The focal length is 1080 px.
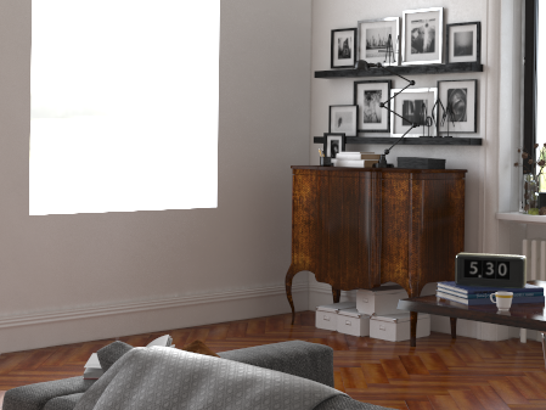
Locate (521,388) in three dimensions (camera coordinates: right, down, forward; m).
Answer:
(1.41, 1.04, 6.18)

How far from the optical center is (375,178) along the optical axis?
7511mm

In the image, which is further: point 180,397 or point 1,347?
point 1,347

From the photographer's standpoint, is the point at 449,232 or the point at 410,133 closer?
the point at 449,232

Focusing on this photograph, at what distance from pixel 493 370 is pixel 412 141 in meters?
1.95

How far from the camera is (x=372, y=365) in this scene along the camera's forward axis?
6754 mm

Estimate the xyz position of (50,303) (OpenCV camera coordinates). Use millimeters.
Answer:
(-1480, 652, 7216)

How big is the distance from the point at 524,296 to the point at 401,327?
3359 millimetres

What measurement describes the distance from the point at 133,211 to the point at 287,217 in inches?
61.2

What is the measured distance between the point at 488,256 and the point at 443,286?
0.74ft

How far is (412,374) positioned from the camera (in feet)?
21.4

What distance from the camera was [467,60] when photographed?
7.70 meters

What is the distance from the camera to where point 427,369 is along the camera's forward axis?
21.9 ft

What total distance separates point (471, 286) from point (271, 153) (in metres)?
4.40

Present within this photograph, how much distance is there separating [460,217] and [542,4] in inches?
63.9

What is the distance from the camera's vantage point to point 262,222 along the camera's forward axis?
8.55 meters

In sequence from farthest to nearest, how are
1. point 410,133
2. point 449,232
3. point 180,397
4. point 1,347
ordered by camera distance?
point 410,133, point 449,232, point 1,347, point 180,397

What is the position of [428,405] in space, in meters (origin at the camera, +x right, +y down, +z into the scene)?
(0.82, 1.05, 5.74)

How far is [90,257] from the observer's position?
7.42 metres

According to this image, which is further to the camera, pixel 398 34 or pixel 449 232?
pixel 398 34

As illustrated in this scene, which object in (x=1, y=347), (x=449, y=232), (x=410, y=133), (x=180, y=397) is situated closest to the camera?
(x=180, y=397)

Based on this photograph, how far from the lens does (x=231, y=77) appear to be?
8.24 meters

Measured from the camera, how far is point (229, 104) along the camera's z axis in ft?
27.0
